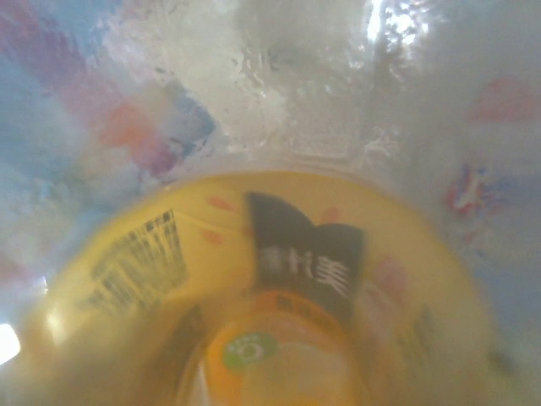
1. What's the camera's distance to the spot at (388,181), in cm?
22.5 centimetres, roughly.
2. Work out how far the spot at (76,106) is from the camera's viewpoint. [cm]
About 20.6 centimetres from the camera.
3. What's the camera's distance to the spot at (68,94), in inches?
That's 8.1 inches.
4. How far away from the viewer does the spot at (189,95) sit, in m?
0.206 metres, roughly.
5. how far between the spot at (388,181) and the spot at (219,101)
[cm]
It comes to 12.3 centimetres.
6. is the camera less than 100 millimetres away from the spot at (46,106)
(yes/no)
no
